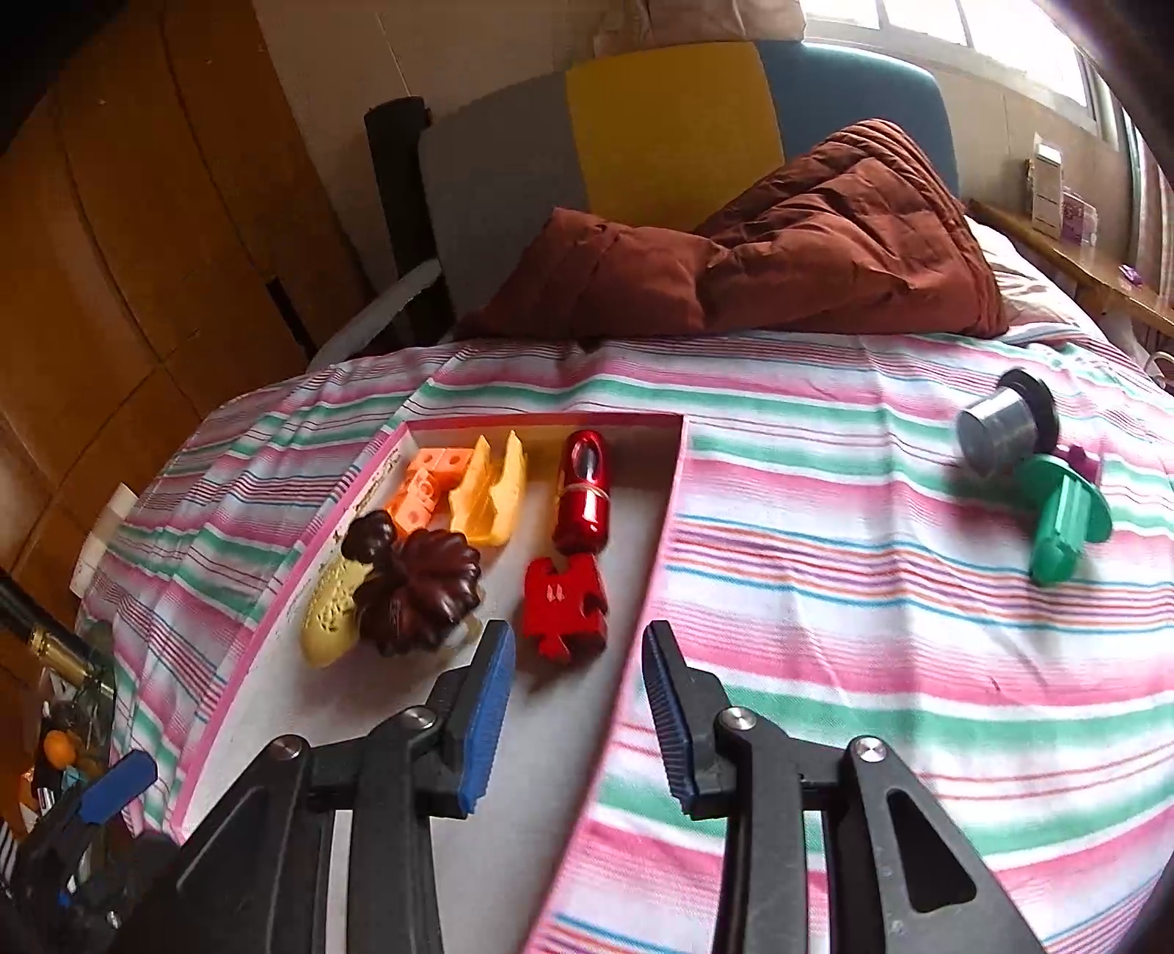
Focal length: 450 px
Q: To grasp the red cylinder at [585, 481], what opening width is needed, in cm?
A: 2.3
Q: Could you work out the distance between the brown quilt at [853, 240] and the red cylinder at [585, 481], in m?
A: 0.313
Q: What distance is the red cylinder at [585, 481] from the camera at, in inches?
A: 8.2
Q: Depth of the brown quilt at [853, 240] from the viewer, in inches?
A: 10.6
